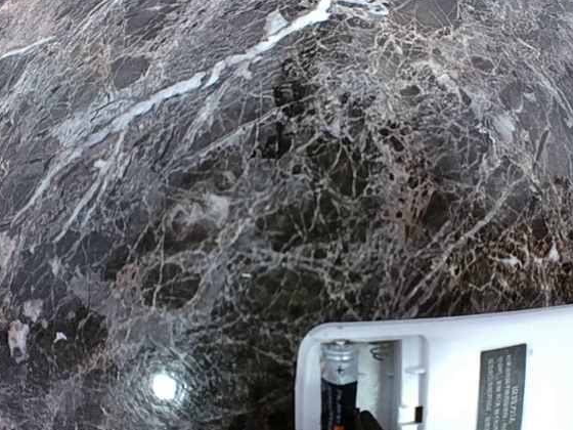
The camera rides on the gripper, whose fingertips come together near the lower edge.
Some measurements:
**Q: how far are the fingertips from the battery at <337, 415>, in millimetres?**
15 millimetres.

